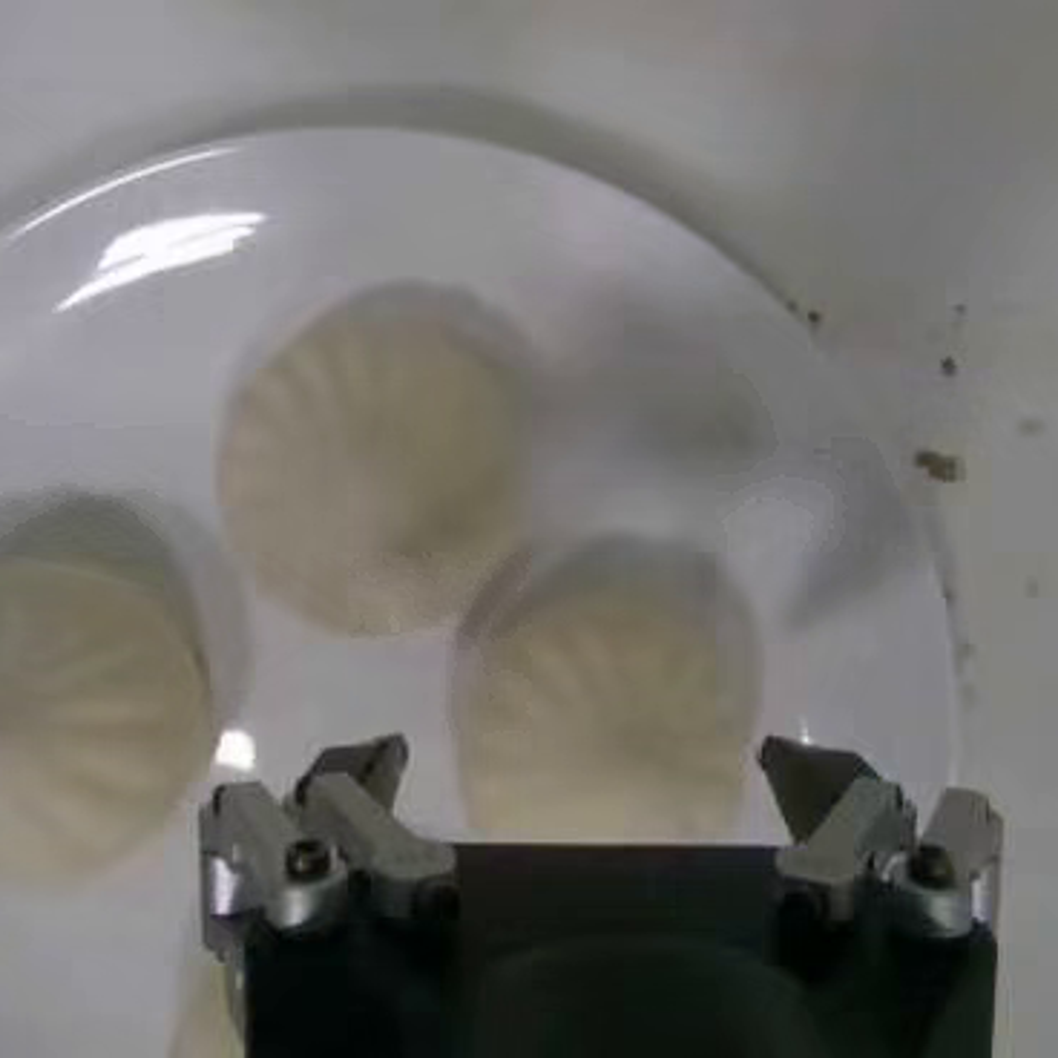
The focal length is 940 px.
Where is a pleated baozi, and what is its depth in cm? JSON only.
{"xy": [605, 691], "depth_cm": 26.6}
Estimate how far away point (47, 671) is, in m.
0.229
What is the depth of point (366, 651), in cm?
26.1
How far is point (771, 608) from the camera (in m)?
0.269
